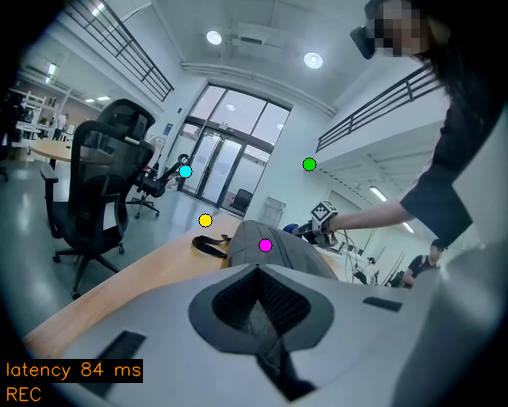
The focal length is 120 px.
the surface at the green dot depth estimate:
3.54 m
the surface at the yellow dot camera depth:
2.70 m
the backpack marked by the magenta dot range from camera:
0.25 m
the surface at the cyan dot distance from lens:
3.84 m
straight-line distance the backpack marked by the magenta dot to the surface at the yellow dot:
2.74 m
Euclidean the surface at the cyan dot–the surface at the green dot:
4.18 m
